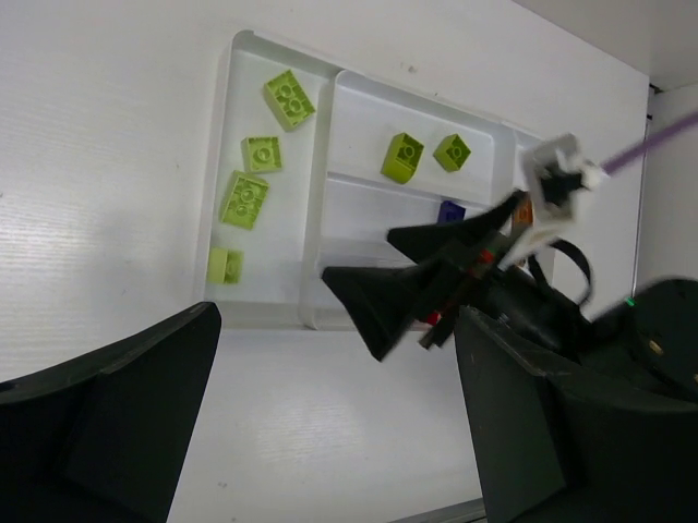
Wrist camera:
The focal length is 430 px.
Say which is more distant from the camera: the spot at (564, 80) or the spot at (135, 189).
The farther one is the spot at (564, 80).
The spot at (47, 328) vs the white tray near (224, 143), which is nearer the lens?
The spot at (47, 328) sits closer.
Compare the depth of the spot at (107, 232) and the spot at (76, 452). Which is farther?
The spot at (107, 232) lies farther out.
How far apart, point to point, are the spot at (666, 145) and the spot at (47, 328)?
About 99.2 cm apart.
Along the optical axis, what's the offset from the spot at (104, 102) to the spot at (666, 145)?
43.8 cm, approximately.
